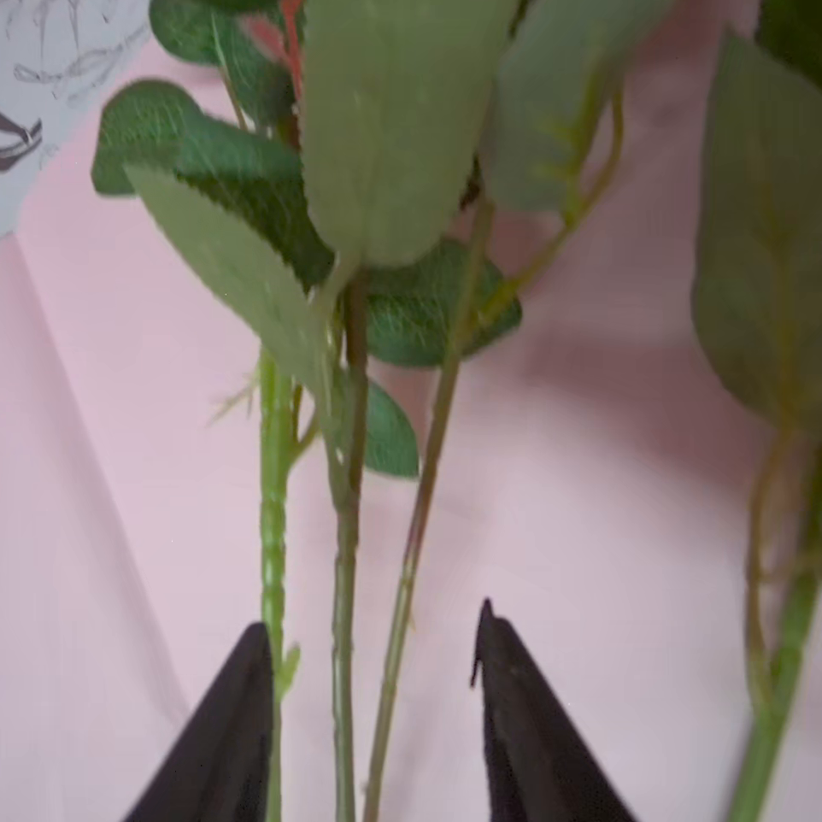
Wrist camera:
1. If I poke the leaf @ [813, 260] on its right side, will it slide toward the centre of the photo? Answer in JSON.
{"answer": "yes"}
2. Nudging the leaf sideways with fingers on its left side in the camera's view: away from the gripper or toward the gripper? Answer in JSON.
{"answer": "away from the gripper"}
